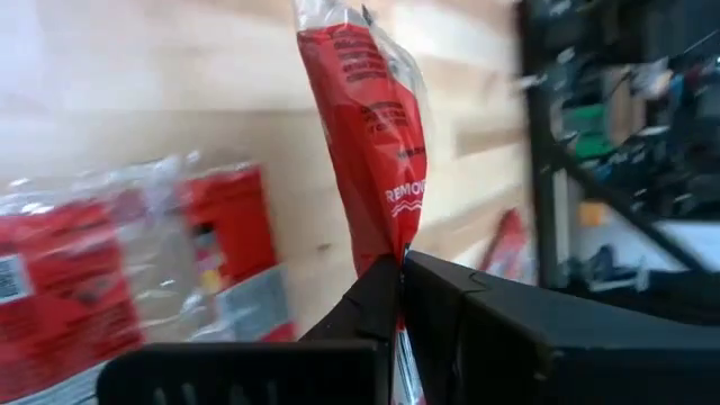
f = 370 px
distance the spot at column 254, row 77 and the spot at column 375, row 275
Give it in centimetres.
14.9 cm

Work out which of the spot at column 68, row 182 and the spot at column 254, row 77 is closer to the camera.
The spot at column 68, row 182

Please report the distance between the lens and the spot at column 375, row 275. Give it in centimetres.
8.6 cm

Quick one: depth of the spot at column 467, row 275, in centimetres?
7.8 cm

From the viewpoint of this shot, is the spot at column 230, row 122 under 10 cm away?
No

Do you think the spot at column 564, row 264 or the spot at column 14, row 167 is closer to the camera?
The spot at column 14, row 167

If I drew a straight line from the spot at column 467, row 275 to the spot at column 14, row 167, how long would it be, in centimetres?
14.2 cm

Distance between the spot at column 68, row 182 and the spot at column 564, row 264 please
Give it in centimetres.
63.8 cm

